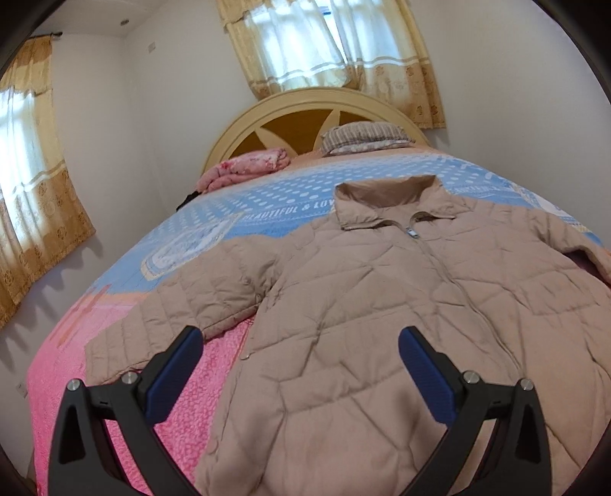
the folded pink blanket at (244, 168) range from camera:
128 cm
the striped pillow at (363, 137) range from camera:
132 cm
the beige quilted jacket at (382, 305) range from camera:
22 cm
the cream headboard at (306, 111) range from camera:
150 cm
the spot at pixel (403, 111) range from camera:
139 cm
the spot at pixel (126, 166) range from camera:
154 cm
